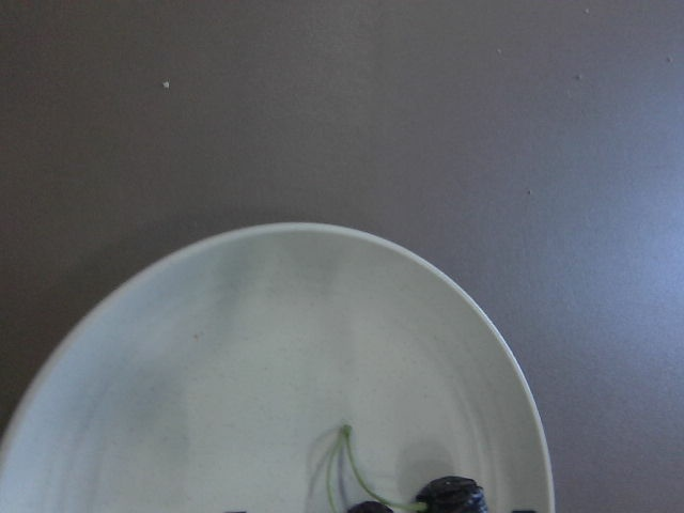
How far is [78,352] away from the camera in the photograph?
15.8 cm

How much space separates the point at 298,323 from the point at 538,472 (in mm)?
124

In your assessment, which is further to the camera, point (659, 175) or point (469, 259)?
point (659, 175)

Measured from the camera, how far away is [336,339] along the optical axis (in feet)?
0.682

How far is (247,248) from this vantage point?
18.4 centimetres

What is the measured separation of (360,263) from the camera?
8.00 inches

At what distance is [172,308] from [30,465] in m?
0.063

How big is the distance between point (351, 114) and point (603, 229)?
0.164m

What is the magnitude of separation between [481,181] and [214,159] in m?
0.136

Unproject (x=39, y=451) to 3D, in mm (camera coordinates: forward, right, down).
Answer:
(154, -94, 60)

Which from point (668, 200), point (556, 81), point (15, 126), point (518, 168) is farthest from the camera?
point (668, 200)

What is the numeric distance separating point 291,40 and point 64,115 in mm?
104

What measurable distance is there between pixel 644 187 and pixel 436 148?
6.02 inches

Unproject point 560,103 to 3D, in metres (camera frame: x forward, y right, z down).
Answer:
(0.292, 0.128, -0.092)

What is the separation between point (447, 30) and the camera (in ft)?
0.878

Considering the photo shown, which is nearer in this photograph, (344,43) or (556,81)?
(344,43)

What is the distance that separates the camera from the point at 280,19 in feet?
0.755

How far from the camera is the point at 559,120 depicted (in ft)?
0.948

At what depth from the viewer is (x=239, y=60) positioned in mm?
219

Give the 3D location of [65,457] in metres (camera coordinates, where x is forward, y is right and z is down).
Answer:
(0.160, -0.090, 0.064)

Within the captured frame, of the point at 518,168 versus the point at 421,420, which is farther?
the point at 518,168

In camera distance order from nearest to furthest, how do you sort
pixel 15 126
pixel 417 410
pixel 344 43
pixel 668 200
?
pixel 15 126 < pixel 417 410 < pixel 344 43 < pixel 668 200

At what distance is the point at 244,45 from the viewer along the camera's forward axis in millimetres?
221
